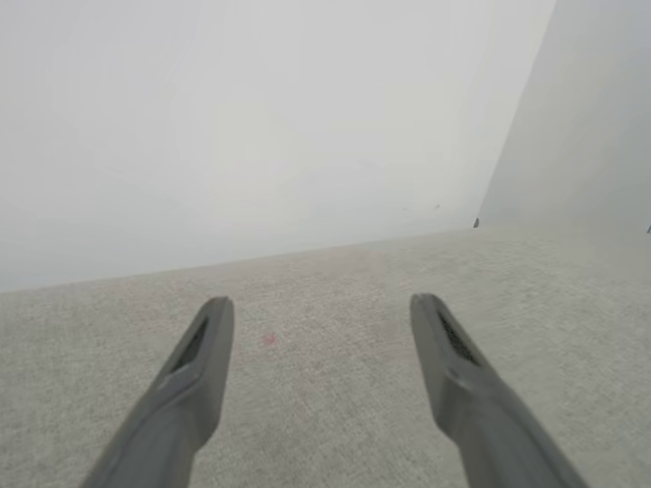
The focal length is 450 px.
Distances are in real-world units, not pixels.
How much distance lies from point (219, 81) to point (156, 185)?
111 mm

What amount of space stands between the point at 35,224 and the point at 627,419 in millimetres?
436

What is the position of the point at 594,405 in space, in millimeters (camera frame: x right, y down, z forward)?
(142, 85, 233)

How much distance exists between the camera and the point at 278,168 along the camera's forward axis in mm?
477

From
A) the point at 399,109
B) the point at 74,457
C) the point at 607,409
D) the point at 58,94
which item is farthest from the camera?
the point at 399,109

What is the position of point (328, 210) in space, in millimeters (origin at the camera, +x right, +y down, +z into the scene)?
(4, -42, 545)

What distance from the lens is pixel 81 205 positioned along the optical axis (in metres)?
0.381

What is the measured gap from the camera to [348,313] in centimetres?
28.0

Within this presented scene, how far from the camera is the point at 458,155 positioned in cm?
63.4

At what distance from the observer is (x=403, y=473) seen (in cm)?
18.2

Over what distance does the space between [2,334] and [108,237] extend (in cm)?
18.8

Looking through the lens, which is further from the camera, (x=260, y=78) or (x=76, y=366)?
(x=260, y=78)

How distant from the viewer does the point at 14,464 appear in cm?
16.6

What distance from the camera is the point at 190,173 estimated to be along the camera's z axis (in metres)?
0.423

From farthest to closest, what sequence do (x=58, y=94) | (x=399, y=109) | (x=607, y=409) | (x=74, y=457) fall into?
1. (x=399, y=109)
2. (x=58, y=94)
3. (x=607, y=409)
4. (x=74, y=457)

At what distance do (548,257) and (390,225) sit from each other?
0.809ft

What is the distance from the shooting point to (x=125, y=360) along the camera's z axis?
22.1 centimetres

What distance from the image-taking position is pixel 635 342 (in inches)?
11.59

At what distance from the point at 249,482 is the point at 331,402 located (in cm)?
5.4

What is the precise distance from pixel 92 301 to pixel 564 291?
336 mm

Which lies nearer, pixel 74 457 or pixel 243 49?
pixel 74 457

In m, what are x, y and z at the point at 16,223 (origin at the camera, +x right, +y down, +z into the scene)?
(-0.251, -0.017, 0.359)

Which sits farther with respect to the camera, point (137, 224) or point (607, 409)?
point (137, 224)
